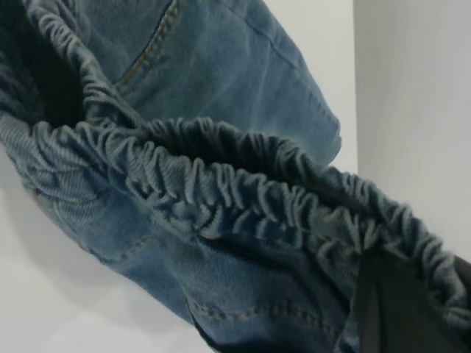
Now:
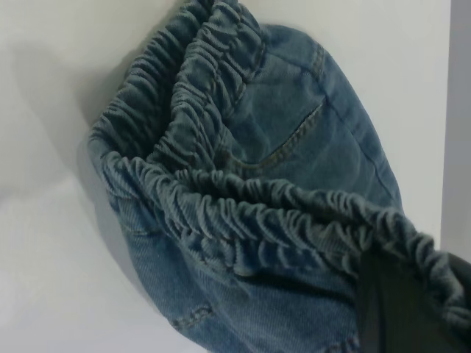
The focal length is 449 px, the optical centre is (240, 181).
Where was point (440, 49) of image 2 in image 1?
out of view
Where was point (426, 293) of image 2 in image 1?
on the gripper
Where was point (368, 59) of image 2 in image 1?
out of view
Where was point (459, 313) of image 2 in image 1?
on the gripper
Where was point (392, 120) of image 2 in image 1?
out of view
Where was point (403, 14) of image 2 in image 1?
out of view
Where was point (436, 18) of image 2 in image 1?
out of view
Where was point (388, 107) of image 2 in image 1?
out of view
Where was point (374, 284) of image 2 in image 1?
on the gripper
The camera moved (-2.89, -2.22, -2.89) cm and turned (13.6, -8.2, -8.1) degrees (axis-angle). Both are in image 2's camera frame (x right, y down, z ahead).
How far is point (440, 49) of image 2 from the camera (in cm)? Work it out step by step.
Match in image 1: out of view, so can't triangulate
Depth ≈ 44.8 cm
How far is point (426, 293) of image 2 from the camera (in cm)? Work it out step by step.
Match in image 1: it moves with the camera, so can't triangulate
Depth ≈ 10.7 cm
